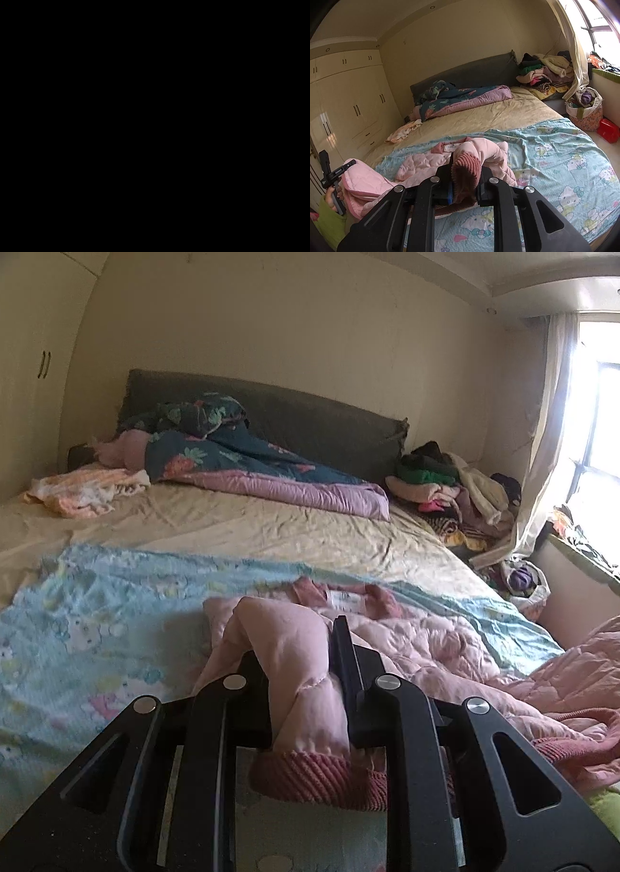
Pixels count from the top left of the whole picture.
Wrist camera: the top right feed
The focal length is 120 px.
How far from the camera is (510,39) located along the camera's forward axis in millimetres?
1681

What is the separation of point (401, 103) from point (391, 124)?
0.608m

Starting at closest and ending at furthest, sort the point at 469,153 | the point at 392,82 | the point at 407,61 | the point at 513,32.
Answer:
the point at 469,153 → the point at 513,32 → the point at 407,61 → the point at 392,82

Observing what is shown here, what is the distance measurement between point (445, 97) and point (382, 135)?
1.740 meters

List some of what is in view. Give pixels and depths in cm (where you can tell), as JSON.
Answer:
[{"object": "laundry basket", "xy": [585, 110]}, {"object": "red box", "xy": [608, 131]}, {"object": "blanket", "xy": [562, 155], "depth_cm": 34.2}, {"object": "jacket", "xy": [418, 164], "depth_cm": 50.8}]

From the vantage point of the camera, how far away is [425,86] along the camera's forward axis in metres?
2.176

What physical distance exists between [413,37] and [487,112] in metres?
2.490

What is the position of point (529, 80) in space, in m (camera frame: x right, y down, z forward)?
(0.890, -0.635, 1.343)

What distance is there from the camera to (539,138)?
0.479 meters

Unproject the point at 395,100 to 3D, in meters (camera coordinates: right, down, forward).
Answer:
(-1.805, -0.708, 2.691)

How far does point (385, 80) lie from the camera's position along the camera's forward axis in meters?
2.389

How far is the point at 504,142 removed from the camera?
502 mm

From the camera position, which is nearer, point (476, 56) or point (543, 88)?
point (543, 88)

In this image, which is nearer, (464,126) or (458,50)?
(464,126)

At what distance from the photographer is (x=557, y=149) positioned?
380 millimetres

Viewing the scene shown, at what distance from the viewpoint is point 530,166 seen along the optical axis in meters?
0.358

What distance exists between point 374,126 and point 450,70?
1.957m

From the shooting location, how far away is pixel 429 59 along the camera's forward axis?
2.137m
